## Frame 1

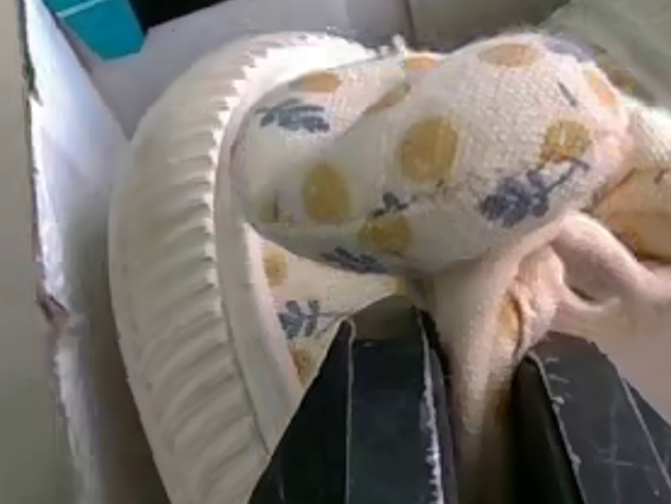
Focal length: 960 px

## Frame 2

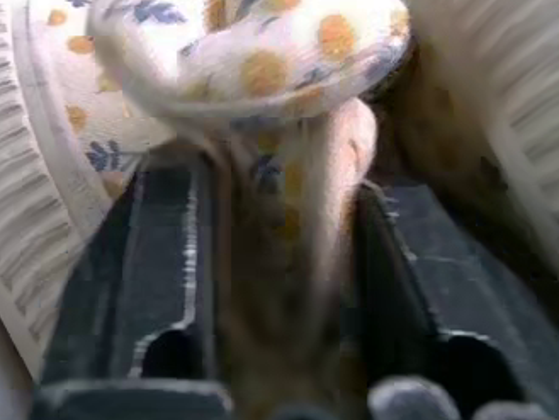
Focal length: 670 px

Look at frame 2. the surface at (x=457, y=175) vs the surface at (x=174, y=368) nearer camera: the surface at (x=174, y=368)
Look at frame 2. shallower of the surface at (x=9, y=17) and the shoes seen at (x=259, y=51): the shoes seen at (x=259, y=51)
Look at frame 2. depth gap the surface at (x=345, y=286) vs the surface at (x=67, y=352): 1.0 inches
